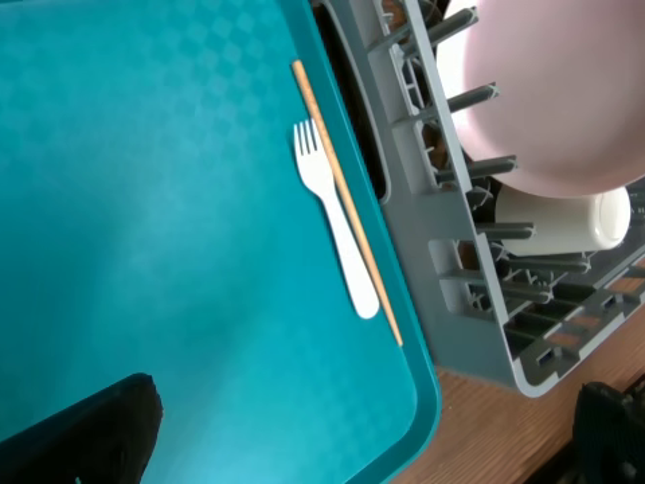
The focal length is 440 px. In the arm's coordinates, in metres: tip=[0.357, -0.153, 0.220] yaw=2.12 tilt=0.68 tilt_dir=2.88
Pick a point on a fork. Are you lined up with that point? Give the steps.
Fork: at (315, 168)
Spot straight below the gripper: (193, 291)
Gap right in the picture: about 0.083 m
Gap up in the picture: about 0.088 m
Picture right, in the arm's axes = (cos(yaw), sin(yaw)) = (cos(2.12), sin(2.12)) = (-0.522, 0.853)
Picture up, in the arm's axes = (-sin(yaw), cos(yaw)) = (-0.853, -0.522)
Move = gap right * picture right + gap up * picture up = 0.083 * (-0.522, 0.853) + 0.088 * (-0.853, -0.522) = (-0.118, 0.025) m
Target = tip + move = (0.357, -0.153) + (-0.118, 0.025) = (0.239, -0.128) m
Distance to move = sqrt((-0.118)^2 + 0.025^2) = 0.121 m
Lined up (within 0.02 m)? 0.121 >= 0.02, so no
